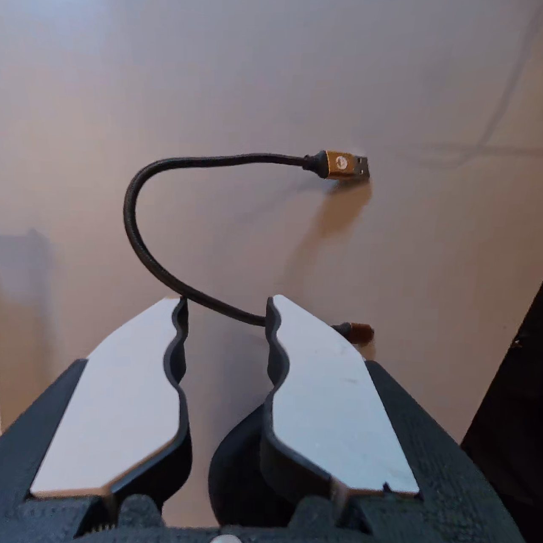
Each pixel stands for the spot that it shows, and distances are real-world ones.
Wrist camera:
Operator: How far does the spot at pixel (49, 505) sit from the spot at pixel (383, 299)?
Robot: approximately 19.8 cm
Operator: Give the depth of the spot at pixel (49, 505) relative to the camera.
Robot: approximately 5.0 cm
Operator: What is the distance between the camera and the spot at pixel (244, 224)?
Robot: approximately 20.4 cm
